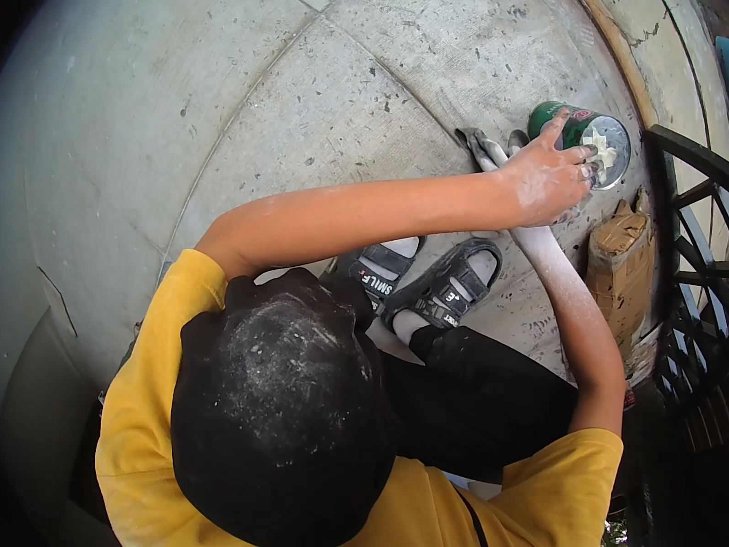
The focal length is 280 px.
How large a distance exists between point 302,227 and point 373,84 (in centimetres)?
26.4

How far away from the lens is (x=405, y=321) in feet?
1.664

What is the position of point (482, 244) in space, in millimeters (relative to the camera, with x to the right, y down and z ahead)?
(201, -48, 445)

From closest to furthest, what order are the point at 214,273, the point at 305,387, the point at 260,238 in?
the point at 305,387
the point at 214,273
the point at 260,238

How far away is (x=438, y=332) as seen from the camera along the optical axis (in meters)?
0.443

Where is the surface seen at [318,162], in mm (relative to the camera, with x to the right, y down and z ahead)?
(-73, -170, 402)

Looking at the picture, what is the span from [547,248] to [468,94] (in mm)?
242

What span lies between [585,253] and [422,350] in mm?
403

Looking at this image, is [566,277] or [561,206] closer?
[561,206]

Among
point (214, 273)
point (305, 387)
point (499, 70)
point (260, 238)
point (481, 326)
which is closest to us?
point (305, 387)

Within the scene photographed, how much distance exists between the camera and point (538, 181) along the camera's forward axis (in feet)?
0.672

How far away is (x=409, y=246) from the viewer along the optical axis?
1.482ft

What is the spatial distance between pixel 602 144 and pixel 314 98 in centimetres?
38.9

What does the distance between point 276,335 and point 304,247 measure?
4.46 inches

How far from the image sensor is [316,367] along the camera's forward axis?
0.334ft

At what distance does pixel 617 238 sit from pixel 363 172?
1.557ft

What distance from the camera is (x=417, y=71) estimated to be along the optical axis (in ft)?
1.010

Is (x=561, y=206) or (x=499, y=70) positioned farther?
(x=499, y=70)

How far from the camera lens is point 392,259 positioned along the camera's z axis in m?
0.438

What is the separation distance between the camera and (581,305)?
0.870ft

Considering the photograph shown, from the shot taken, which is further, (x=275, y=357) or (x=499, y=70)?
(x=499, y=70)

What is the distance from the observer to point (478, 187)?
0.203 m

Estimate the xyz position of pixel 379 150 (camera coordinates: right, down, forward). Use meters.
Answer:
(0.020, -0.182, 0.385)
